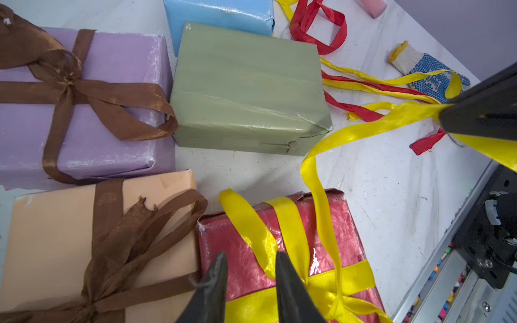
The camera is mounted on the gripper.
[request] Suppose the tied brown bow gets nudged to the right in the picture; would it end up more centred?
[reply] Yes
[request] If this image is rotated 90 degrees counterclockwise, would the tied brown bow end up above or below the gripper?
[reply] Below
